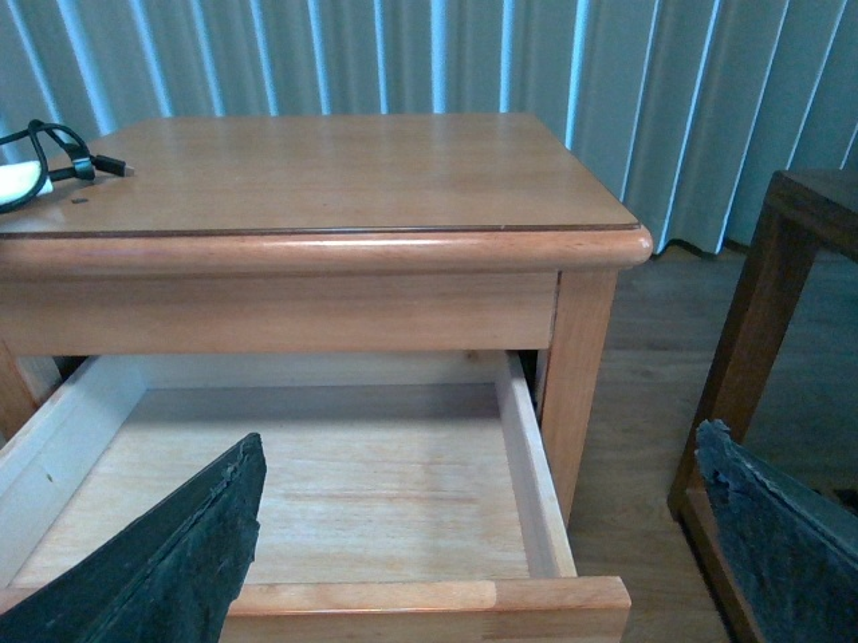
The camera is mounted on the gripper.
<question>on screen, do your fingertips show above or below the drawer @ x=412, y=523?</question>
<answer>above</answer>
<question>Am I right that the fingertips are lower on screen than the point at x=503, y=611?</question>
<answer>no</answer>
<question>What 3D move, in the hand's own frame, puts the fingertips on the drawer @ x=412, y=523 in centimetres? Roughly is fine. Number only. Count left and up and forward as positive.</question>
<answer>[2, -24, 18]</answer>
